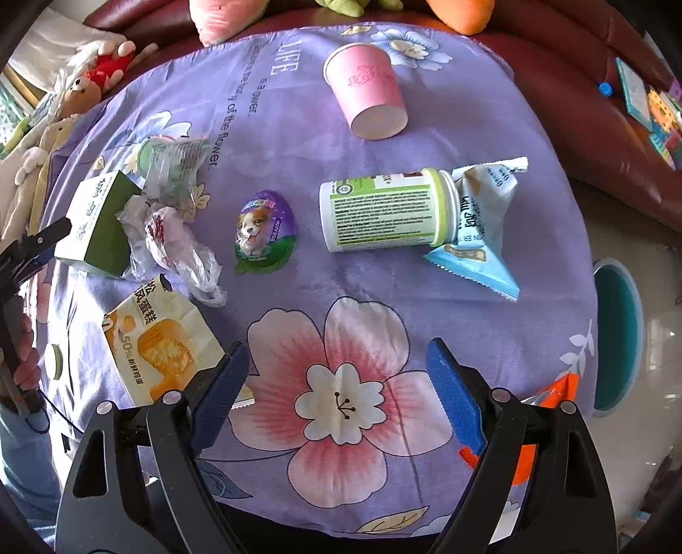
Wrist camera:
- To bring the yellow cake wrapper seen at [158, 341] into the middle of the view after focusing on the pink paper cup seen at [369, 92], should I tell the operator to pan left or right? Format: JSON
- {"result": "left"}
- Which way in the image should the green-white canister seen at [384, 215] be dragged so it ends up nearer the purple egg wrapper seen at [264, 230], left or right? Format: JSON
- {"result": "left"}
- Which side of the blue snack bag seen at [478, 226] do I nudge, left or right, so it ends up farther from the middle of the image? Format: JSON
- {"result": "left"}
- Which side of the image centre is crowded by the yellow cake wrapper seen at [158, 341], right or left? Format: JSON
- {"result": "left"}
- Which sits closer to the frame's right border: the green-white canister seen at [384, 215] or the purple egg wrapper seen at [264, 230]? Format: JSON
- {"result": "the green-white canister"}
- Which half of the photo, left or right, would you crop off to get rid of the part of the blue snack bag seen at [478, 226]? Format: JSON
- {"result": "right"}
